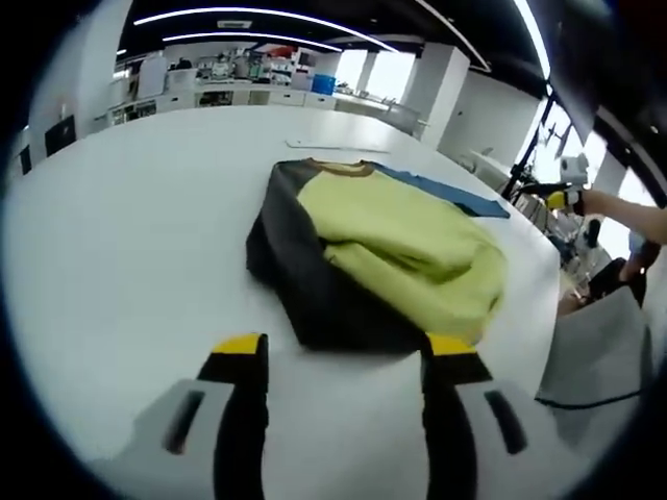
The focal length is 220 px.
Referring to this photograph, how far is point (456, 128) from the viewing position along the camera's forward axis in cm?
421.0

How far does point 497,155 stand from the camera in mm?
3669

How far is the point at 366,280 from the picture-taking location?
0.18 m

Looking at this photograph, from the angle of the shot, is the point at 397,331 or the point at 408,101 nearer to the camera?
the point at 397,331

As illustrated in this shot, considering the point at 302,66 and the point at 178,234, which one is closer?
the point at 178,234

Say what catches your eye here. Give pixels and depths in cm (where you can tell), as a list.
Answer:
- garment (401, 245): 21.0 cm
- white tabletop (125, 229)

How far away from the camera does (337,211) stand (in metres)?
0.26

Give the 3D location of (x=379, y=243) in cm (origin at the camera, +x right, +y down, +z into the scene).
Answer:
(3.6, 0.0, 20.8)

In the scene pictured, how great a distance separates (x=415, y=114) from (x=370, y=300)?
122.31 inches

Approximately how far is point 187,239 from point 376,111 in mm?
3168

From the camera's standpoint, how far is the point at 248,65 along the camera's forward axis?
3.71 m

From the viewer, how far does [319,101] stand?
209.5 centimetres

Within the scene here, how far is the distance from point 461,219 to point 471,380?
352mm

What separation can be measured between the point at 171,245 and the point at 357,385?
210mm

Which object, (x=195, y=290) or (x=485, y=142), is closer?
(x=195, y=290)

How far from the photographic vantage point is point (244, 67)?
145.37 inches

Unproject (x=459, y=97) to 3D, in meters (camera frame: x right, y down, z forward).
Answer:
(2.809, -3.510, 3.851)

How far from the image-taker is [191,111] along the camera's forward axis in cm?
58.8
